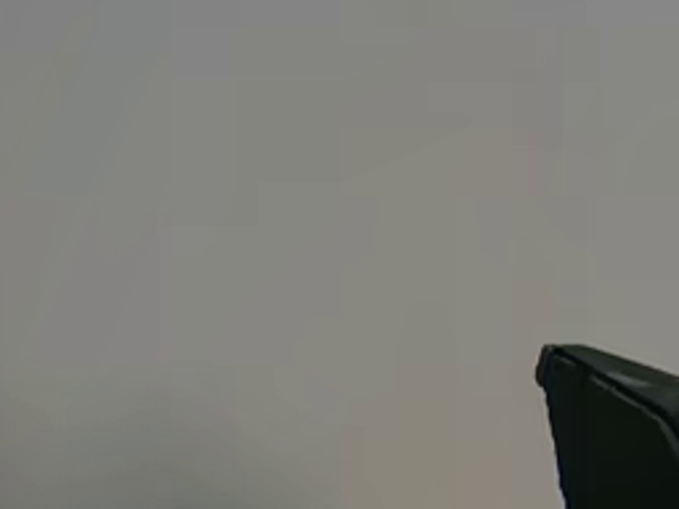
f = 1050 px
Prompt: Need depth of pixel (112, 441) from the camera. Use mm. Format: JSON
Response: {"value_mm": 246}

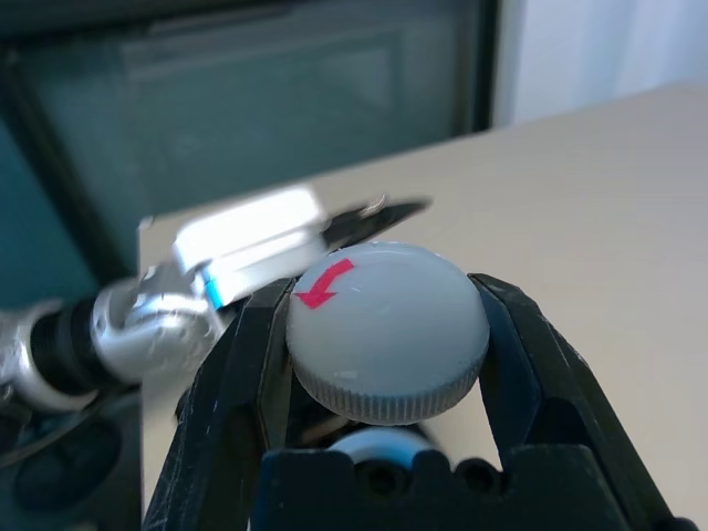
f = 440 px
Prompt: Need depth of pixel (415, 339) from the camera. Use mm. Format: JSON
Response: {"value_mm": 106}

